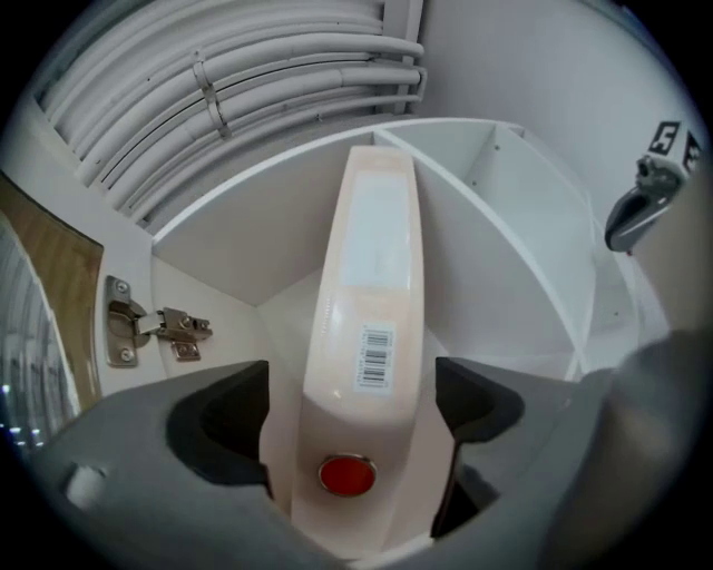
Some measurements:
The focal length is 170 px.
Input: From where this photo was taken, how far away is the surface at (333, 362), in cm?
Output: 7.8
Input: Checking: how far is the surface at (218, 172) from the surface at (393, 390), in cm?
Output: 88.1
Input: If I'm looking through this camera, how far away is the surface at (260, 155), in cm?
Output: 56.3
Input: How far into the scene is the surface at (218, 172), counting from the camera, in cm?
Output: 49.8
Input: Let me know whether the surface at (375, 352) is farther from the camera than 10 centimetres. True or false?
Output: false
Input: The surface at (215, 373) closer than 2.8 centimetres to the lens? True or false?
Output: false
